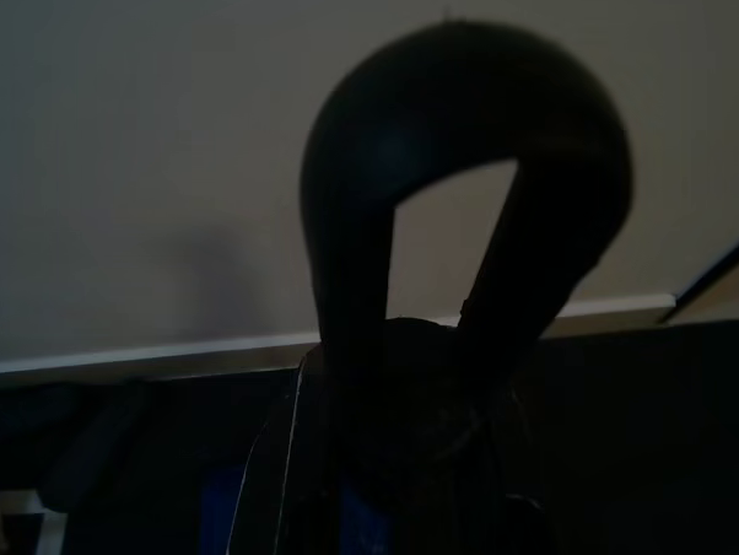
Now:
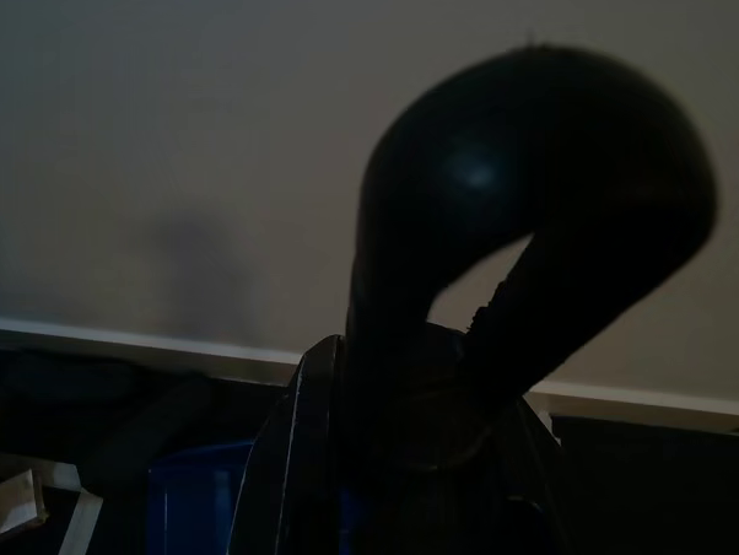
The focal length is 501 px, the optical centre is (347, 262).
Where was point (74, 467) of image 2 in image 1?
[33, 491]
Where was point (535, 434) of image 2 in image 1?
on the gripper
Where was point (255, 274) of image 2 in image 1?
[132, 274]
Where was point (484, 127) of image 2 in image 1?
on the gripper
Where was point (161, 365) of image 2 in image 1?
[100, 379]
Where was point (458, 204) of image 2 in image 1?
on the gripper
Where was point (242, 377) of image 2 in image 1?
[180, 374]
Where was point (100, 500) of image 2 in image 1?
[64, 516]
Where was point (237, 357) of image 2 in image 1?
[165, 356]
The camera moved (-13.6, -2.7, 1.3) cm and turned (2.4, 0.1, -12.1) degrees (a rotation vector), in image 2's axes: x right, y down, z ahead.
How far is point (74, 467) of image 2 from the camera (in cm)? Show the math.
In image 1: (33, 491)
Lens distortion: small
Without the rotation = (33, 491) rotated by (-2.4, -0.1, 12.1) degrees = (-18, 444)
Shift in x = -18 − 74 = -92 px
Pixels from centre = -18 − 347 = -365 px
Depth = (focal length × move right − pixels from centre × move ahead) / shift = (501 × (-13.6) − (-365) × 1.3) / (-92) = (-6813.6 − (-474.5)) / (-92) = -6339.1 / (-92) = 68.9 cm
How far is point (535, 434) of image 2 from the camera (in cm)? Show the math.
In image 1: it moves with the camera, so can't triangulate
Estimated depth ≈ 7.1 cm
